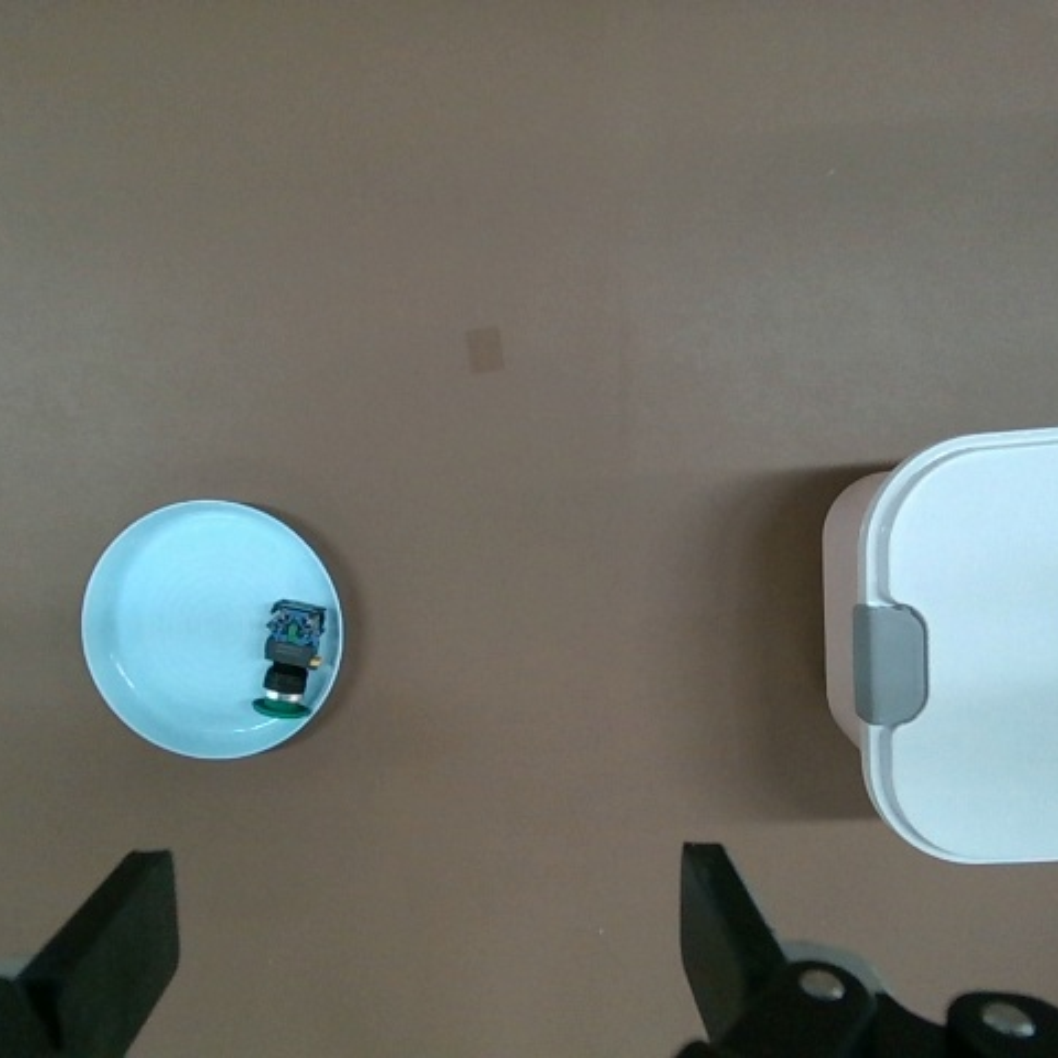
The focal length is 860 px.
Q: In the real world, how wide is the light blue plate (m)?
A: 0.184 metres
